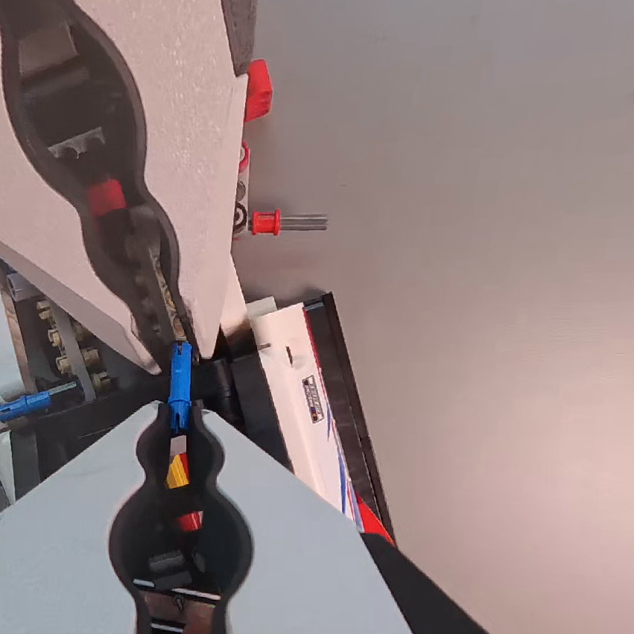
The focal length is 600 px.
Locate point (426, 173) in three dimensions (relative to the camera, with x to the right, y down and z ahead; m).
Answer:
(0.030, -0.040, 0.213)

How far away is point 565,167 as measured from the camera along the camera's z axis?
0.218 metres

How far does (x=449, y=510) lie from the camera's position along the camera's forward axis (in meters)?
0.214

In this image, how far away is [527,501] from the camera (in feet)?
0.713

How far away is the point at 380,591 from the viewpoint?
3.15 inches

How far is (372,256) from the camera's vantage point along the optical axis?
21.1 centimetres

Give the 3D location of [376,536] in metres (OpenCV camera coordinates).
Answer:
(0.009, 0.034, 0.092)

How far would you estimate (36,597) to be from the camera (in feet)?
0.225

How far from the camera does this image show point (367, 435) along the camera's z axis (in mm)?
208

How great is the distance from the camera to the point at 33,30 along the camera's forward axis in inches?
7.19

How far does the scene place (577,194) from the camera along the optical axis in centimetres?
21.8
